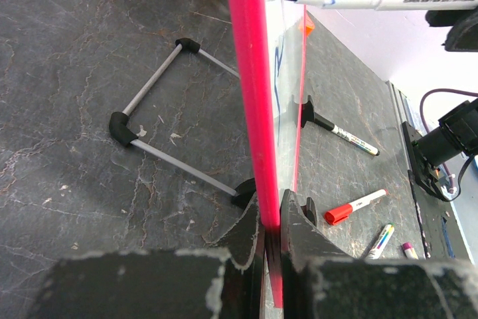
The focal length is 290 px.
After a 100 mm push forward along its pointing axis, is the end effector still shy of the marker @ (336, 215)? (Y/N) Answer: N
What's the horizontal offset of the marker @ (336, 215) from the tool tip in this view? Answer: About 59 mm to the right, I think.
